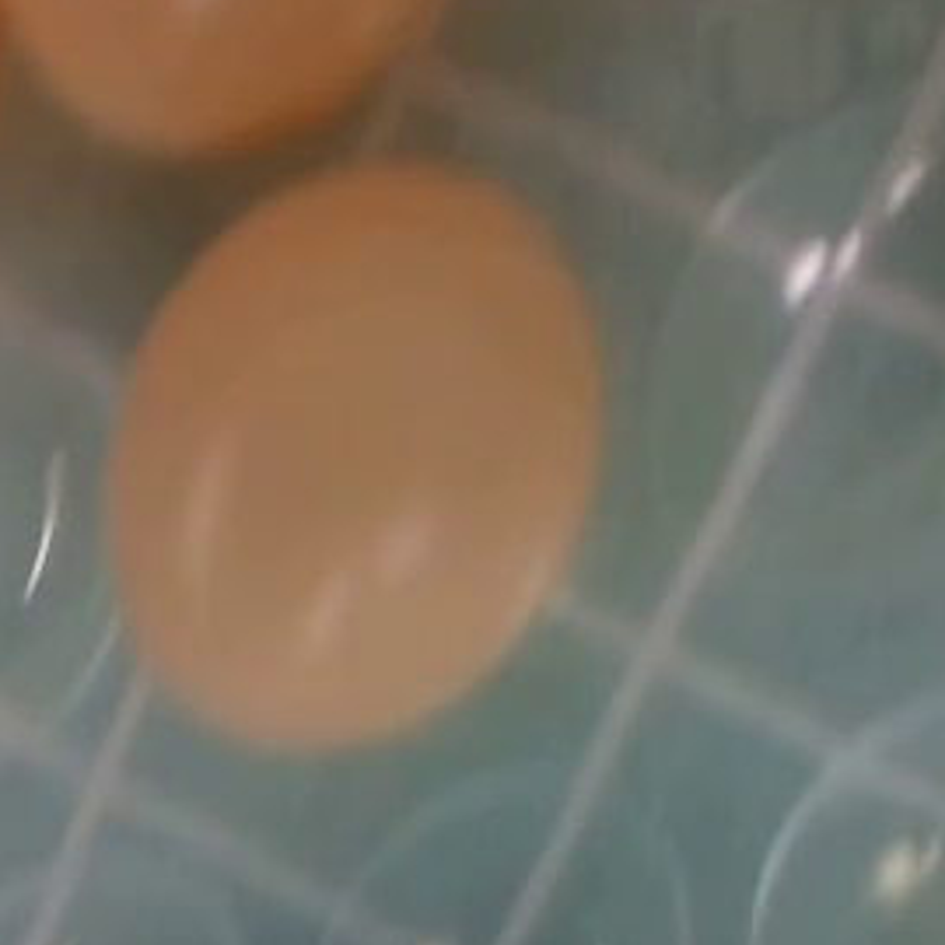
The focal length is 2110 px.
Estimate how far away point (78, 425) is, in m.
0.226
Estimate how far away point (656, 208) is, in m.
0.207
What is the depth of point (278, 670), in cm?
19.2
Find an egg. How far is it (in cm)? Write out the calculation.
Location: (358, 425)
Edges: (194, 707), (511, 200)
Size in pixels = sqrt((511 - 194)**2 + (707 - 200)**2) = 598 px
Physical size ~ 5.5 cm
Depth = focal length * physical size / size in pixels = 2110 * 5.5 / 598 = 19.4 cm
